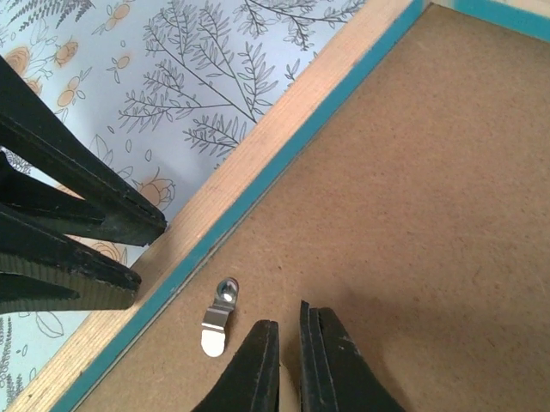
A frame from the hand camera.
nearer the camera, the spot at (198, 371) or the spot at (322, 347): The spot at (322, 347)
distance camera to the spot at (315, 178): 0.115 m
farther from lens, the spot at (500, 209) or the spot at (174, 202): The spot at (174, 202)
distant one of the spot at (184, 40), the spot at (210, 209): The spot at (184, 40)
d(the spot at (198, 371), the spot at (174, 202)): 0.067 m
